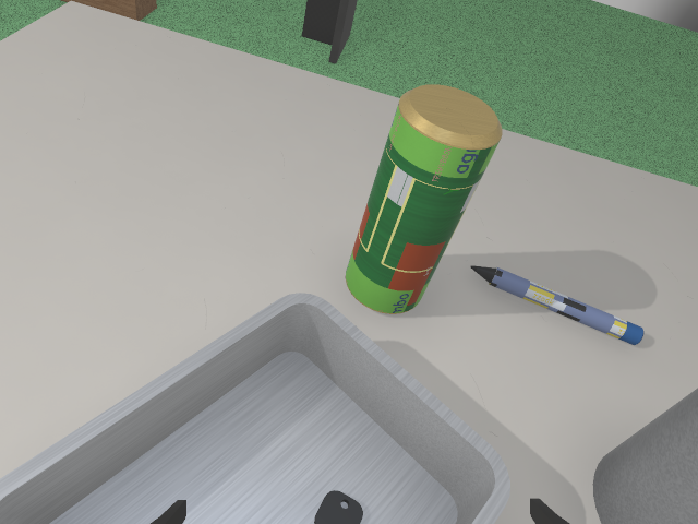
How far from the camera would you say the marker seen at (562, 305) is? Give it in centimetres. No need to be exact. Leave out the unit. 35
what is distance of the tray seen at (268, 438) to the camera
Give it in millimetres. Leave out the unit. 253
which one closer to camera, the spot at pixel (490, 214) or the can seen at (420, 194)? can seen at (420, 194)
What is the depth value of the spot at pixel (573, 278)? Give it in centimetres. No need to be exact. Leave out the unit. 39
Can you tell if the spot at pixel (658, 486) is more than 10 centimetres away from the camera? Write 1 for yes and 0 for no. 1
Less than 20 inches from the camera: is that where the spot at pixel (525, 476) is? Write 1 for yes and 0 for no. 1
